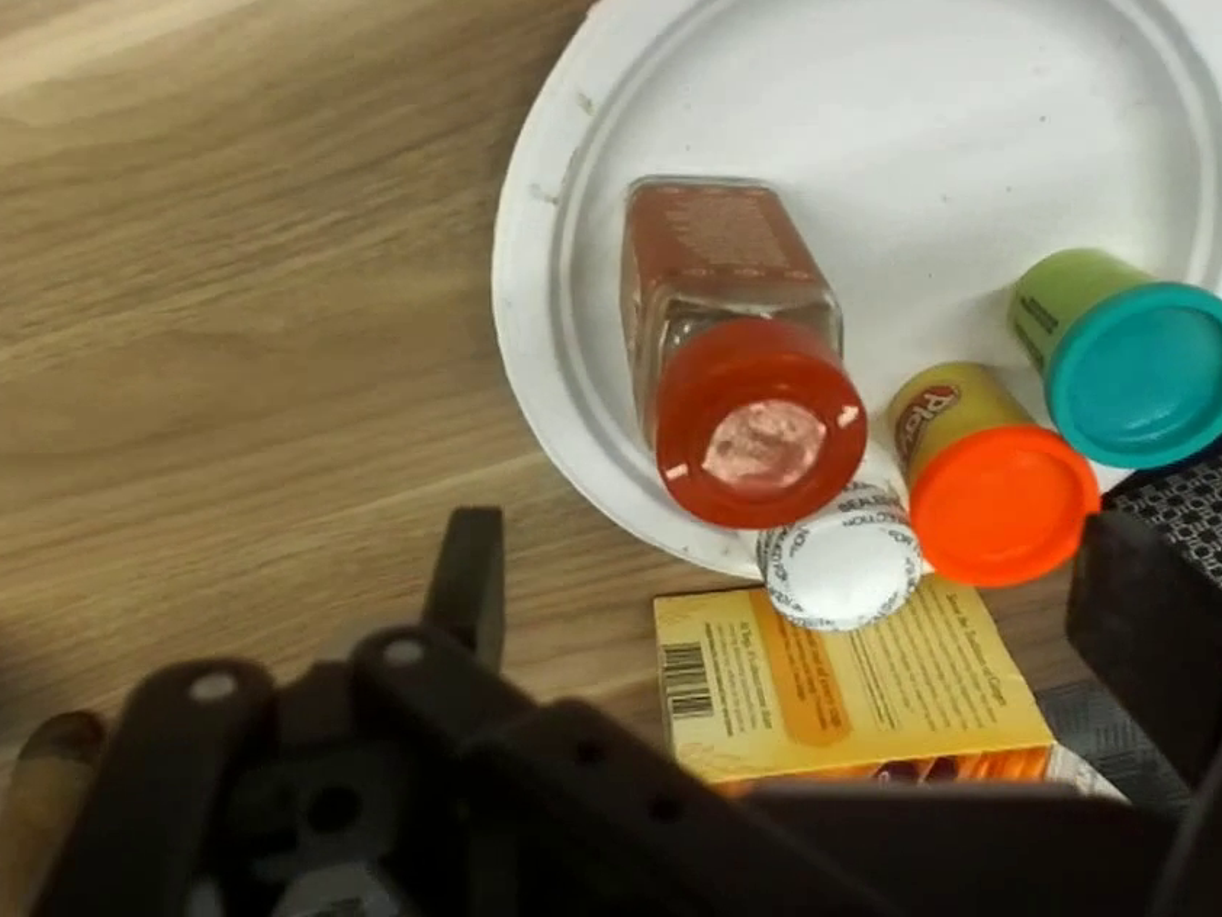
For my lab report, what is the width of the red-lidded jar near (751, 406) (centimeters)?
4.6 cm
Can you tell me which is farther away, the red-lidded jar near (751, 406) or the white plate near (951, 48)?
the white plate
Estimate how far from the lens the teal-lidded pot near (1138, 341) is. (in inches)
10.8 in
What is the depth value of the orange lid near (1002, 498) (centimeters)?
29.4 cm
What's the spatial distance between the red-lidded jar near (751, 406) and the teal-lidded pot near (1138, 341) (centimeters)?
12.7 cm
